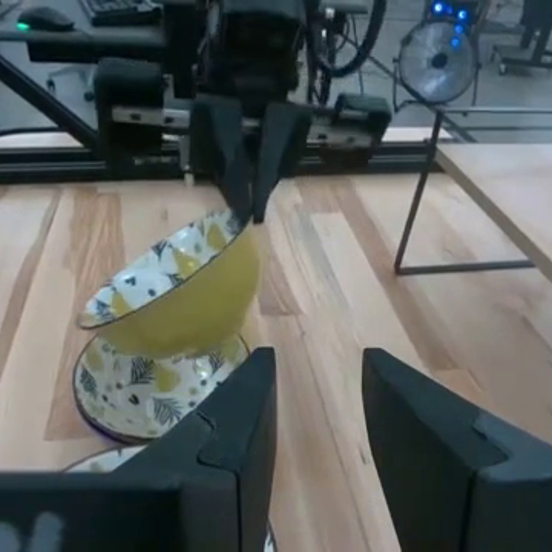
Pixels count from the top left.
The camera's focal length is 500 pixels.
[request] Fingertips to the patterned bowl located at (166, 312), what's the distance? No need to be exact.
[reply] 6 inches.
